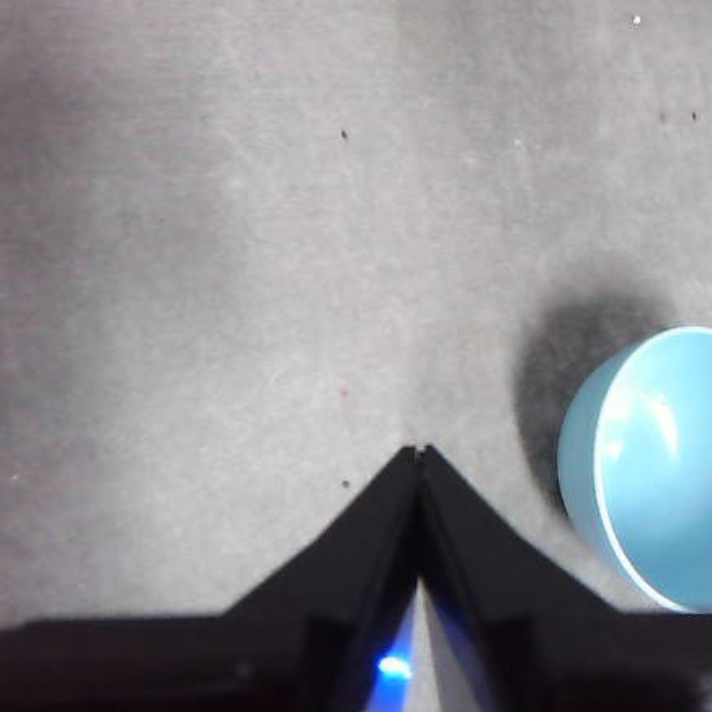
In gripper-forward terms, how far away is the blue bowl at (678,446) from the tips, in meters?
0.22

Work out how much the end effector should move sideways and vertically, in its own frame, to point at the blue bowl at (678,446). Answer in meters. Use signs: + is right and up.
[0.13, -0.12]

